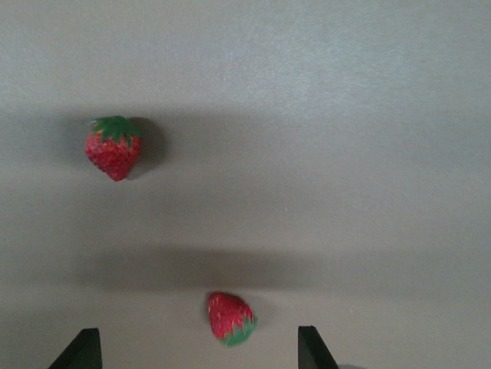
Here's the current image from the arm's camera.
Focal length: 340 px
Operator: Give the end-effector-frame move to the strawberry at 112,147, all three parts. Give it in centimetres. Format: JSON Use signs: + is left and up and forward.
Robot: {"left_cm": 5.1, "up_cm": 9.2, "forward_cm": 3.9}
